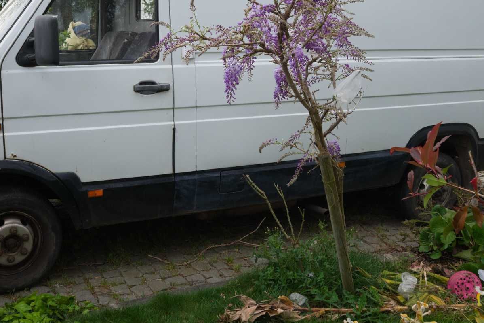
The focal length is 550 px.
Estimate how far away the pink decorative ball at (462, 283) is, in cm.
313.7
